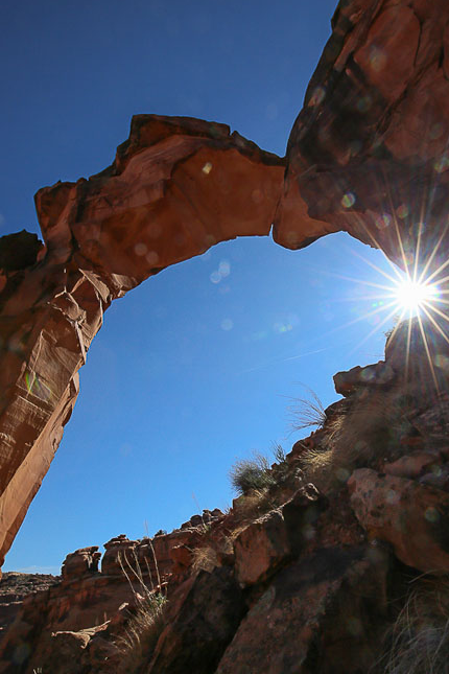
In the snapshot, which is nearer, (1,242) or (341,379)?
(341,379)

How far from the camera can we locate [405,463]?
3.35 m

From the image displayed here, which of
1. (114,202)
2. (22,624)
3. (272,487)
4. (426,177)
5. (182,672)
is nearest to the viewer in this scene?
(182,672)

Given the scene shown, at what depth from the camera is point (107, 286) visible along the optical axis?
8640 millimetres

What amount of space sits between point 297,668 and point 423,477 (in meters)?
1.60

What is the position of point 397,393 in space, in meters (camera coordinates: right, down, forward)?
(2.11, 0.69, 4.87)

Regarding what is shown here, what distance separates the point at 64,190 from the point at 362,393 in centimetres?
784

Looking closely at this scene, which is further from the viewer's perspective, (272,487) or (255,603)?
(272,487)

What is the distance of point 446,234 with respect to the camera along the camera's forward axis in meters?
4.98

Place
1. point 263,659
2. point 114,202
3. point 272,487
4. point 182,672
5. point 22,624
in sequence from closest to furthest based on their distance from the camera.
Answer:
point 263,659
point 182,672
point 272,487
point 114,202
point 22,624

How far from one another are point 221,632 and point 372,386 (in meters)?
3.60

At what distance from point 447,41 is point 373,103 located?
1275 mm

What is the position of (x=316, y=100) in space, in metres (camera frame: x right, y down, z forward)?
(1.64, -4.18, 7.13)

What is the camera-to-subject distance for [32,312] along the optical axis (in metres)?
7.13

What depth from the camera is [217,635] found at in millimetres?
3268

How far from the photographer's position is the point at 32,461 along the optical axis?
681 cm

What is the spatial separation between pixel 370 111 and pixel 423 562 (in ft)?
20.9

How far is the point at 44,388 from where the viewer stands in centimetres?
674

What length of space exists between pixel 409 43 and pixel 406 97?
737 mm

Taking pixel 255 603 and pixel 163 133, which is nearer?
pixel 255 603

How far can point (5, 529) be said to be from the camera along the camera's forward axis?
20.6ft

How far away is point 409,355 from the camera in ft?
17.7

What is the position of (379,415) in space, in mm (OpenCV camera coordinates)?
(1729, 872, 4453)
